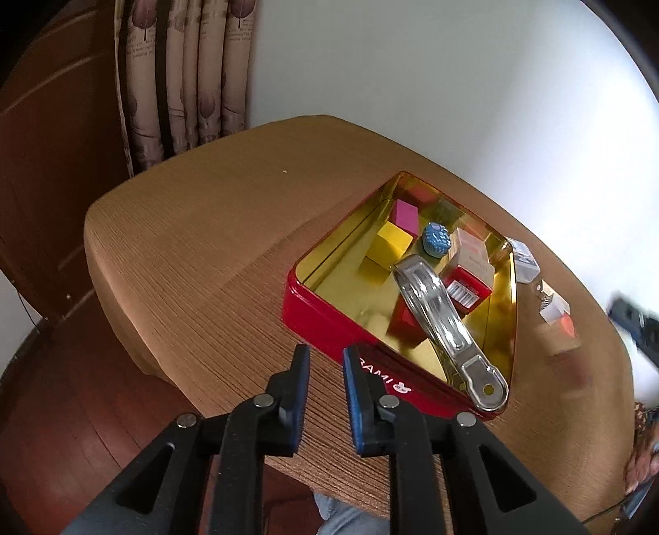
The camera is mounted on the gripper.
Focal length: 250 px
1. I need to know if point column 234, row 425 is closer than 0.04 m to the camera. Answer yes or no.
No
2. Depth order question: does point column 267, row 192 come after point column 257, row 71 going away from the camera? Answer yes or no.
No
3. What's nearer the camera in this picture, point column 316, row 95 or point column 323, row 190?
Point column 323, row 190
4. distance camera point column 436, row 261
Approximately 0.255 m
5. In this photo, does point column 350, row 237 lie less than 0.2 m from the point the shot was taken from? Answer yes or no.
No
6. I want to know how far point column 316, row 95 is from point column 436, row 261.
Approximately 0.546 m
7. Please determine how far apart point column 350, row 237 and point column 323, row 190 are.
Approximately 0.094 m
